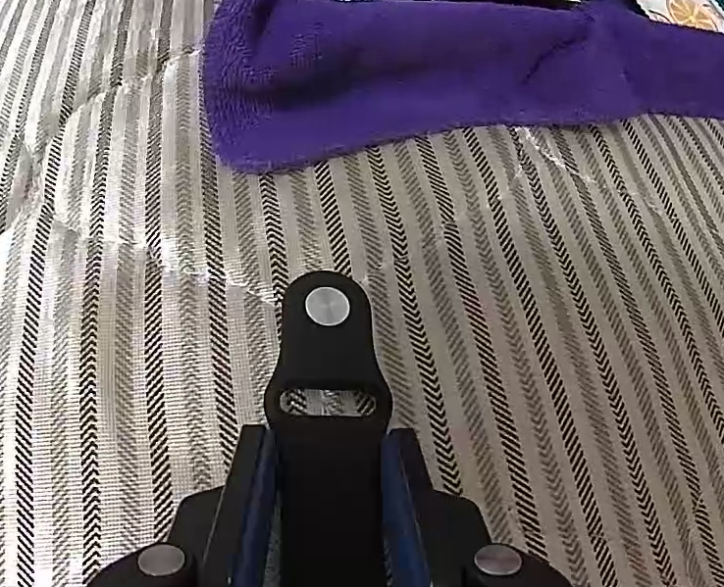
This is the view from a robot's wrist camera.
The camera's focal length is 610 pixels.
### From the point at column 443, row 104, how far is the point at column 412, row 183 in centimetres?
about 2.8 cm

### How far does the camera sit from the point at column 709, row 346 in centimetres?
about 15.3 cm

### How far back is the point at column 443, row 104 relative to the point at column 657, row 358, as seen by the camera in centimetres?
about 2.5 cm

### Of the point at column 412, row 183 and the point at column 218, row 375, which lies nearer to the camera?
the point at column 218, row 375

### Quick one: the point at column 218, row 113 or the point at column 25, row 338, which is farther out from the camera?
the point at column 218, row 113

